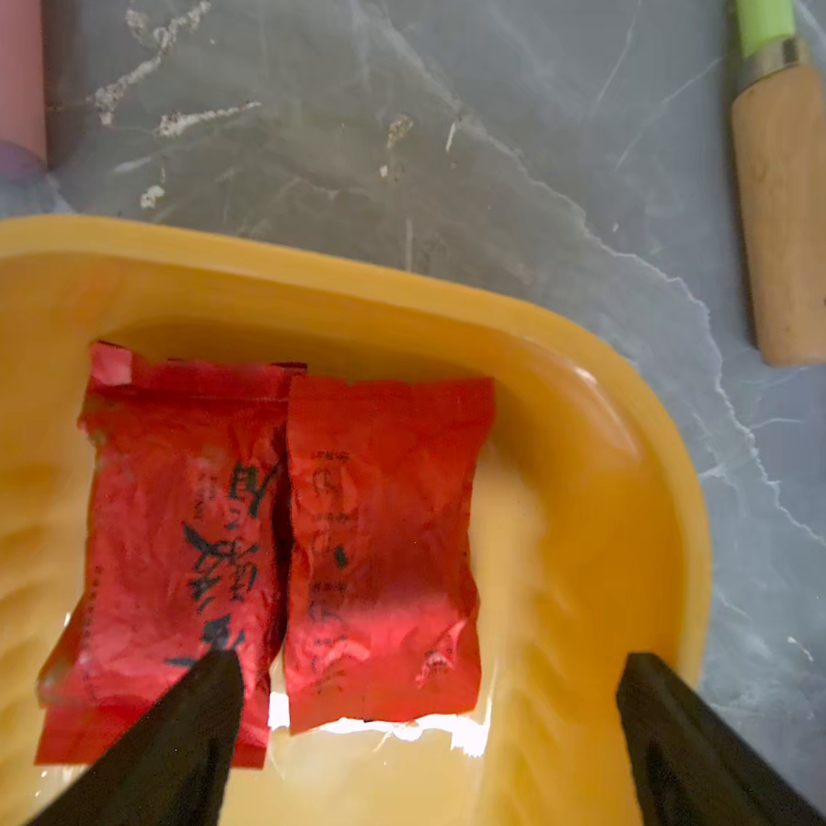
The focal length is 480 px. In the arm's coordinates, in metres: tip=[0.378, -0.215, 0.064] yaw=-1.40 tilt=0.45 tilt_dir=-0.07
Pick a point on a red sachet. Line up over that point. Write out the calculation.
Red sachet: at (383, 658)
Where the gripper would land: (411, 622)
Error right in the picture ≈ -0.007 m
Error up in the picture ≈ -0.010 m
Picture right, in the arm's axes = (cos(yaw), sin(yaw)) = (cos(-1.40), sin(-1.40)) = (0.170, -0.985)
Picture up, in the arm's axes = (-sin(yaw), cos(yaw)) = (0.985, 0.170)
Move = error right × picture right + error up × picture up = -0.007 × (0.170, -0.985) + (-0.010) × (0.985, 0.170) = (-0.011, 0.005) m
New position = tip + move = (0.378, -0.215) + (-0.011, 0.005) = (0.367, -0.210) m
Distance to move = √((-0.011)² + 0.005²) = 0.012 m
Lined up before the move (within 0.02 m)? 0.012 < 0.02, so yes
